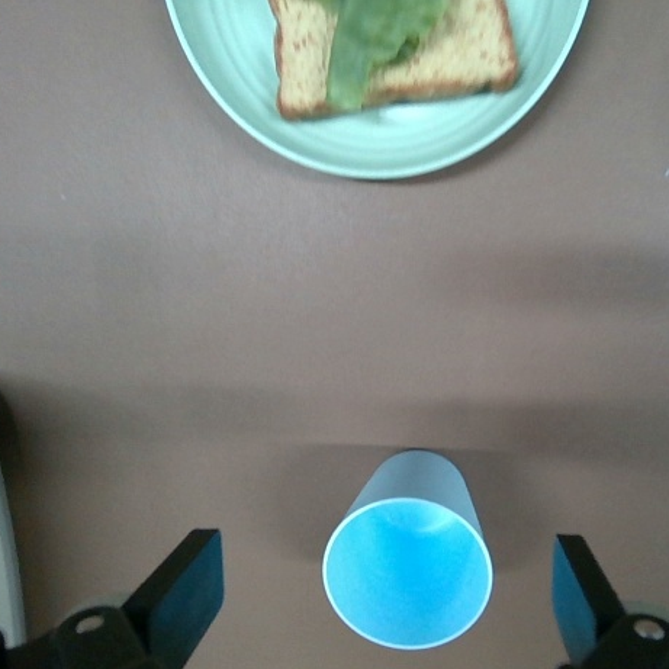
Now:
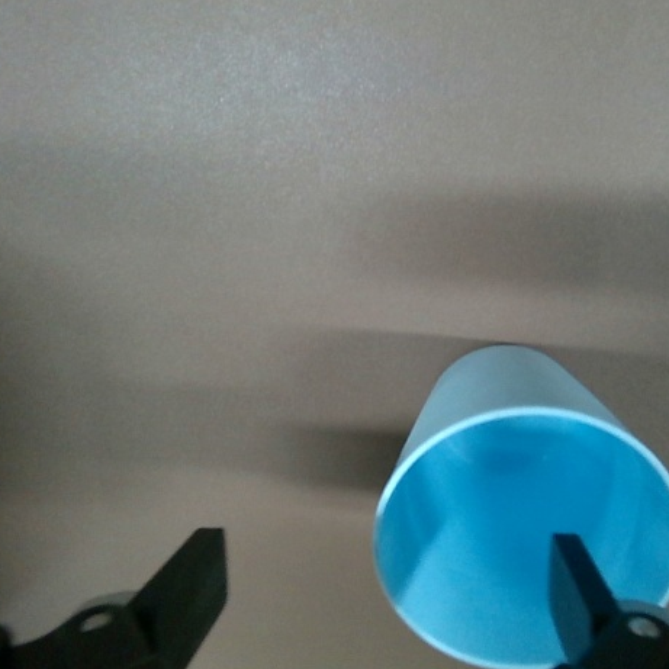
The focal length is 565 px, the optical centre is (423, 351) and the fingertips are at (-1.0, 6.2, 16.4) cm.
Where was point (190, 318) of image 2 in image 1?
[213, 437]
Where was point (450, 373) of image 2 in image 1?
[379, 471]
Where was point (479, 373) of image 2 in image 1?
[399, 468]
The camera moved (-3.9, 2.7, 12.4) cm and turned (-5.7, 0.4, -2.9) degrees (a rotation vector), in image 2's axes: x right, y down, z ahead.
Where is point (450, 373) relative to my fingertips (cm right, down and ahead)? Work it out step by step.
Same point in image 1: (379, 471)
Lens distortion: small
Without the rotation = (379, 471) rotated by (5.7, -0.4, 2.9) degrees = (371, 411)
Parallax in x = 371 - 450 = -79 px
Pixels from centre = 371 - 423 = -52 px
Depth = (focal length × move right - pixels from centre × move ahead) / parallax = (565 × (-3.9) - (-52) × 12.4) / (-79) = (-2203.5 - (-644.8)) / (-79) = -1558.7 / (-79) = 19.7 cm
Right of the camera = (x - centre x) × depth / focal length = (450 - 423) × 19.7 / 565 = 0.9 cm
Down from the camera = (y - centre y) × depth / focal length = (373 - 351) × 19.7 / 565 = 0.8 cm
From the fingertips = (right, down, depth) - fingertips = (0.9, 0.8, 19.7) - (-1.0, 6.2, 16.4) = (1.9, -5.4, 3.3) cm
Between the fingers? no
